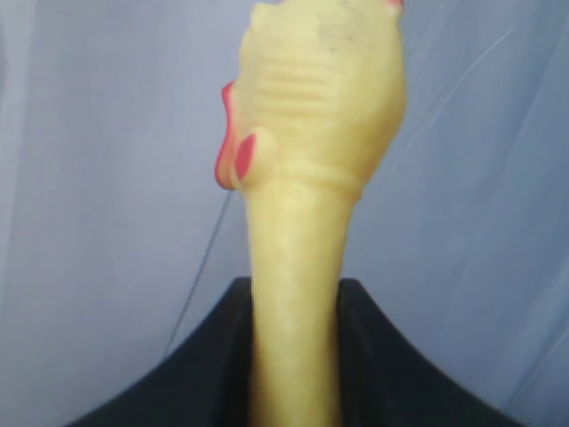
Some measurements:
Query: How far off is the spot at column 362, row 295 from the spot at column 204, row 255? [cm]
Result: 33.4 cm
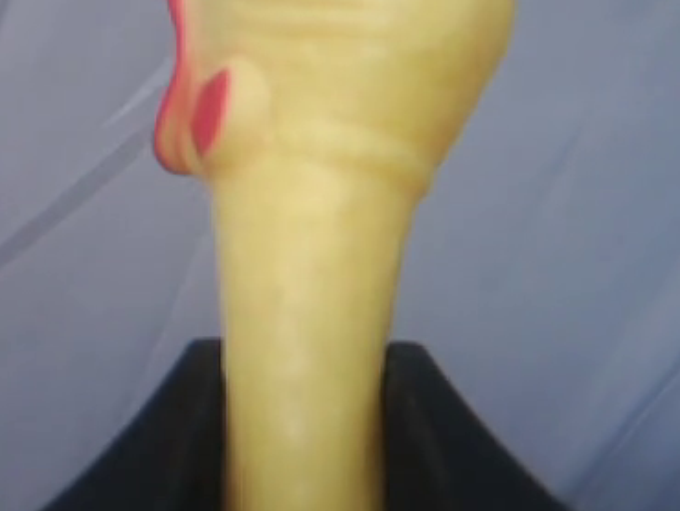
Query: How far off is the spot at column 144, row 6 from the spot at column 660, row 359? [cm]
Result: 63.7 cm
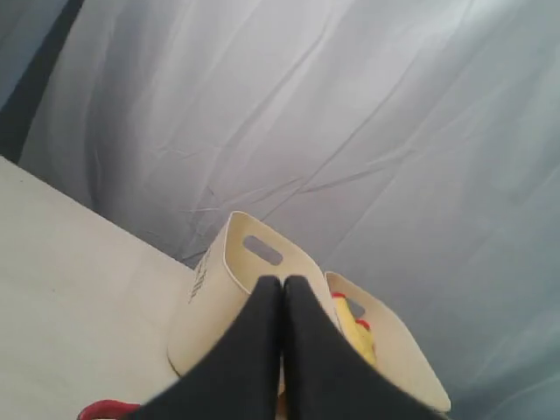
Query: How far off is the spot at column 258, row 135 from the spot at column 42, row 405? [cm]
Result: 57.0 cm
